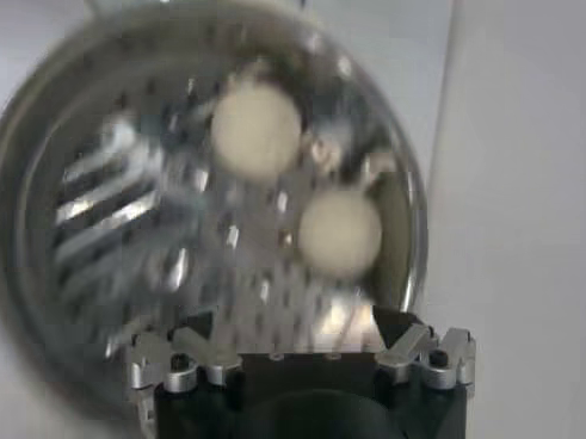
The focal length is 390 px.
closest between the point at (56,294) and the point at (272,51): The point at (56,294)
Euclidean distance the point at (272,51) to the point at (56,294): 23.9 cm
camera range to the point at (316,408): 12.9 cm
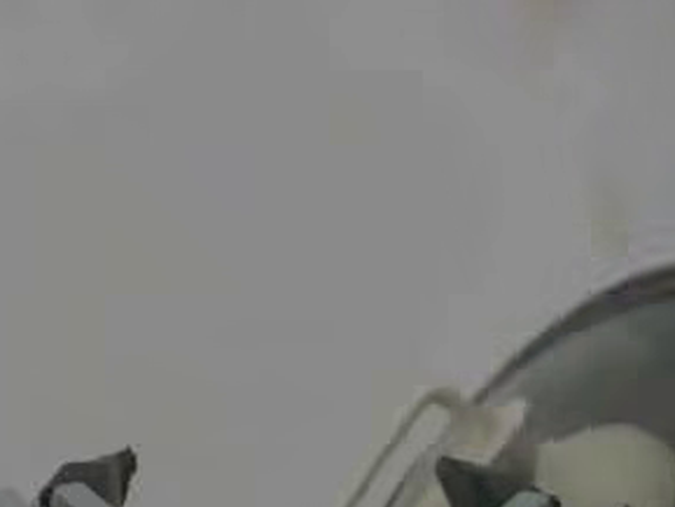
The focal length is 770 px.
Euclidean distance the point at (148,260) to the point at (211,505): 21.5 cm
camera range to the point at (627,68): 79.5 cm
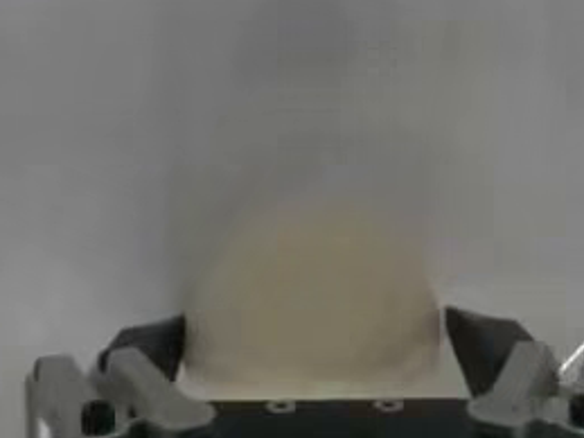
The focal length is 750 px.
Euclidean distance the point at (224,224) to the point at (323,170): 3.5 cm
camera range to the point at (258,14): 22.1 cm
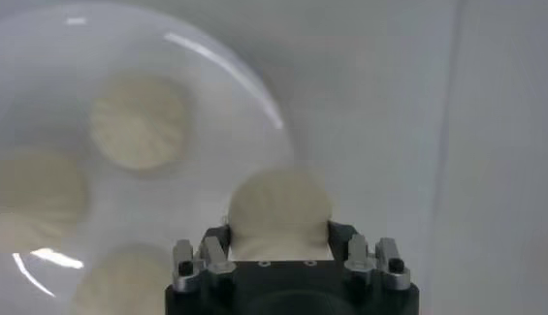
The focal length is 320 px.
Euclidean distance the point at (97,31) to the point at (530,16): 54.2 cm
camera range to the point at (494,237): 43.1 cm
